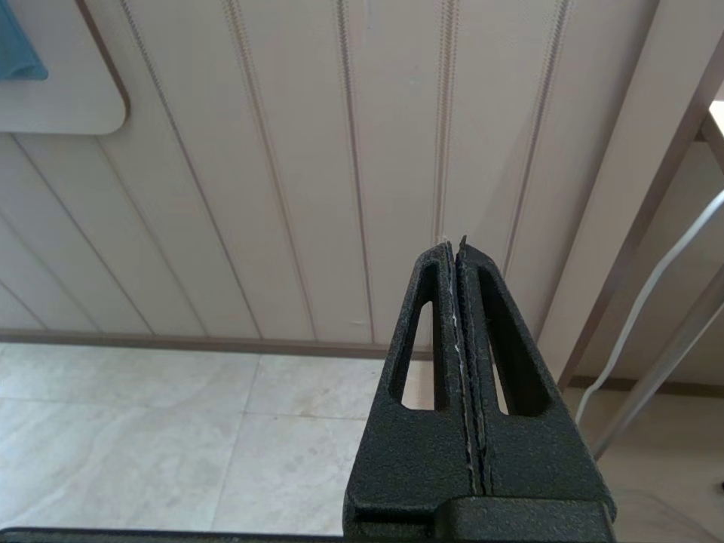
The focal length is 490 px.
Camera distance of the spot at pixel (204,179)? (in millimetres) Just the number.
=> 771
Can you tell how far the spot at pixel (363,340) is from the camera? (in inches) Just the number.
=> 41
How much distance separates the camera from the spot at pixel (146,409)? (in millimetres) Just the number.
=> 1041
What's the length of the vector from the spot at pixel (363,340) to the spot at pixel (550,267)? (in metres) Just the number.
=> 0.42
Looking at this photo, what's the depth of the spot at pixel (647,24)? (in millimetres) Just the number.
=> 510
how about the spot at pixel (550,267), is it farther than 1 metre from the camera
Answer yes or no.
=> No.
